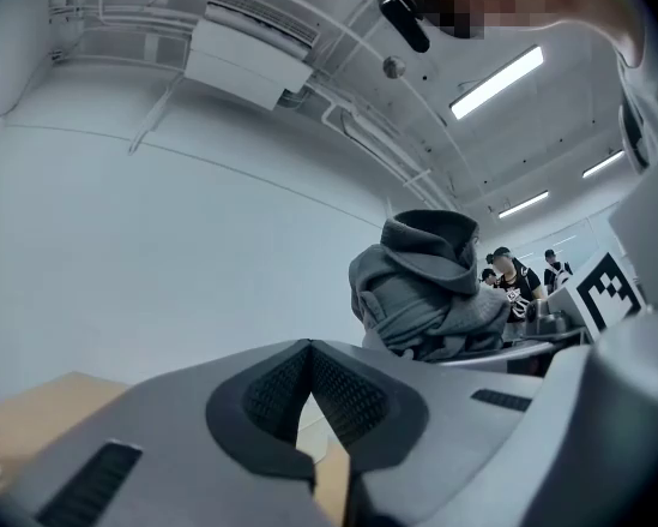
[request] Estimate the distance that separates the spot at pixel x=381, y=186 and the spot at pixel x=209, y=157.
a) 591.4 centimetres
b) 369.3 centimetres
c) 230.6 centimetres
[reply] c)
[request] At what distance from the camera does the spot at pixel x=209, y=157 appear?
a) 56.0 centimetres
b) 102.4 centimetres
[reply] b)
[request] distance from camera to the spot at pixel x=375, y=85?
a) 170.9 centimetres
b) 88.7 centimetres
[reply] a)
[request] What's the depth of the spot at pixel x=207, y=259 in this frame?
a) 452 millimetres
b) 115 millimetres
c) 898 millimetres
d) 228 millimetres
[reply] c)
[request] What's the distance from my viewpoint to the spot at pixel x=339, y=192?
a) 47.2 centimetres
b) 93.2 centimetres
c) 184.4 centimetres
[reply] c)
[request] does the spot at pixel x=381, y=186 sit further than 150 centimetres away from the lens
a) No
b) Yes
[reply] b)
